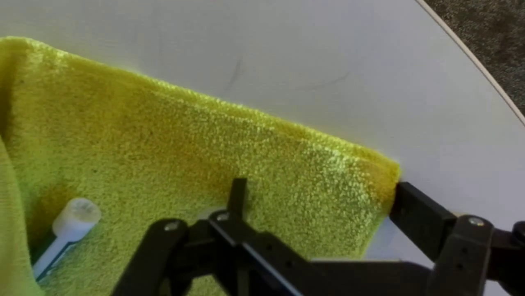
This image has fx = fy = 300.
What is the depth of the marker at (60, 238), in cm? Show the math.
Real size: about 5.1 cm
Edge pixels: (33, 269), (92, 202)
Apparent size = sqrt((92 - 33)^2 + (269 - 202)^2) = 89 px
Depth = focal length * real size / apparent size = 300 * 5.1 / 89 = 17.2 cm
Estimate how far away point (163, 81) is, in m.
0.16
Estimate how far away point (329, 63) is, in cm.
14.9
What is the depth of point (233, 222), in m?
0.11
